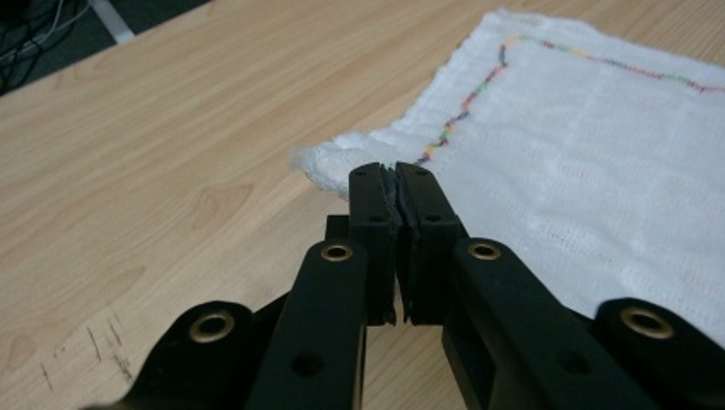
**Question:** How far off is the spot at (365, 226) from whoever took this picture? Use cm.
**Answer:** 8.1 cm, roughly.

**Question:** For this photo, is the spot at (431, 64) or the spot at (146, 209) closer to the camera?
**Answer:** The spot at (146, 209) is the nearer one.

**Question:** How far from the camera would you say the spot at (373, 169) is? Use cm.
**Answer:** Estimated at 10.5 cm.

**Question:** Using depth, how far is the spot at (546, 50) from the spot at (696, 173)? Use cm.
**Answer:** The distance is about 12.1 cm.

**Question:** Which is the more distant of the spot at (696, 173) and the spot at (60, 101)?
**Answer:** The spot at (60, 101) is deeper.

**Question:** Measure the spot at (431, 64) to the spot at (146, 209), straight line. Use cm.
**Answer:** It's about 20.0 cm.

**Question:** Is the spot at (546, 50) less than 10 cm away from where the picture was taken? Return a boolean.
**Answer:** false

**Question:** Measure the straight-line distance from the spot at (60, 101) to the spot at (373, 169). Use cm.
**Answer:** Just about 25.8 cm.

